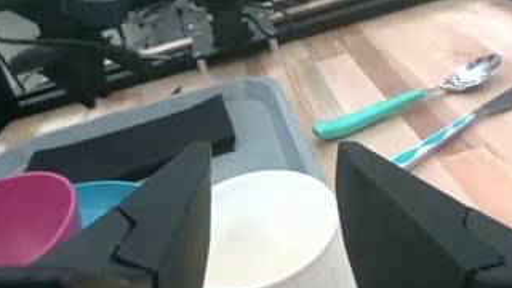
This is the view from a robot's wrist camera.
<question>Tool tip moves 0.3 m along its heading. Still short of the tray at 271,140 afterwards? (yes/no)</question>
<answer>Yes</answer>
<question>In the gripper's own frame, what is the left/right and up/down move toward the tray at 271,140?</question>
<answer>Right 0.037 m / down 0.187 m</answer>
